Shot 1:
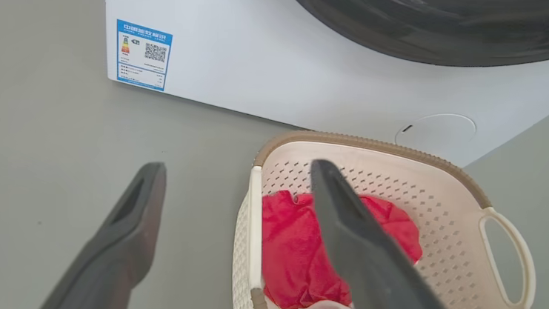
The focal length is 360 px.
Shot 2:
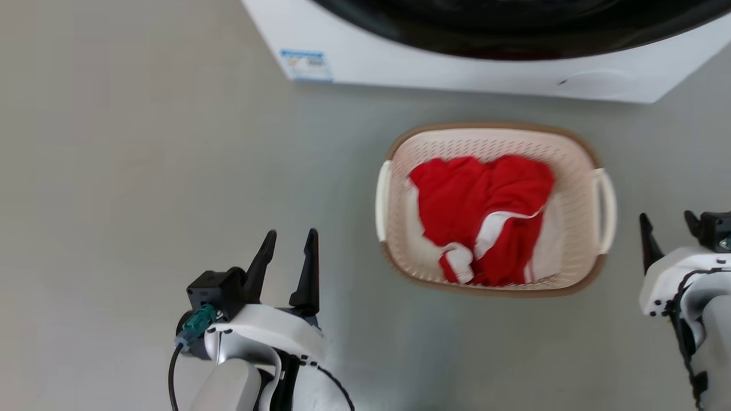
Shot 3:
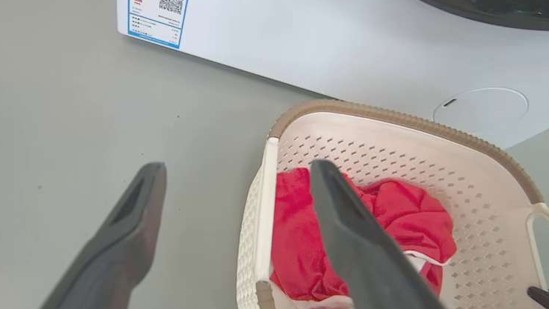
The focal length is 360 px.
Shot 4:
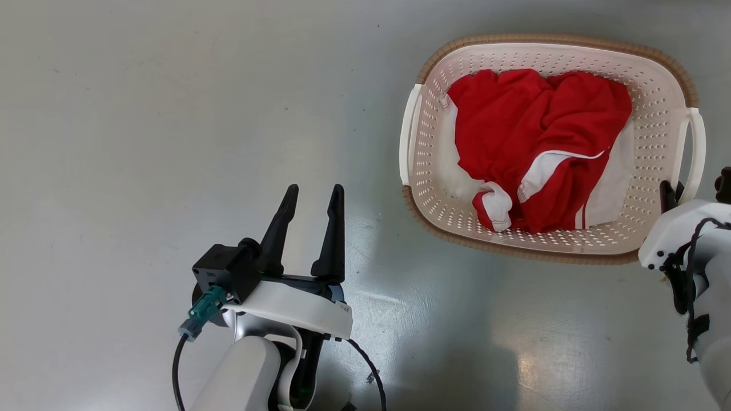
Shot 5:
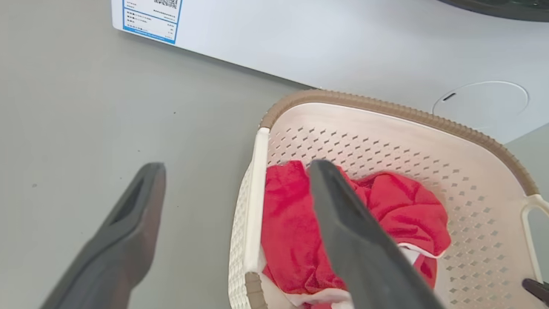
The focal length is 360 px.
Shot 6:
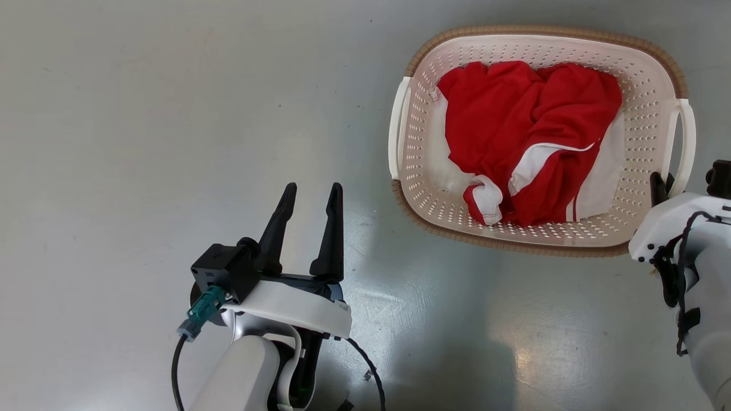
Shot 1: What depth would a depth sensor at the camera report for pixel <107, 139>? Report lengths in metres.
0.471 meters.
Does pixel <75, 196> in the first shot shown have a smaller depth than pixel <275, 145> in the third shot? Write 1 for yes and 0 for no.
0
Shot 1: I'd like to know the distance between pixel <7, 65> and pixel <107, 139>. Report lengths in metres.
0.180 meters.
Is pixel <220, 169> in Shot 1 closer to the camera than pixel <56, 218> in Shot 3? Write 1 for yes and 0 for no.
0
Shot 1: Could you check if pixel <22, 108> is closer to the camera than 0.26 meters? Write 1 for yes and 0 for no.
0
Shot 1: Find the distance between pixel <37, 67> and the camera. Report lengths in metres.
0.483 meters.
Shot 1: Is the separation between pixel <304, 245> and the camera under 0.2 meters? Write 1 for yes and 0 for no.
0
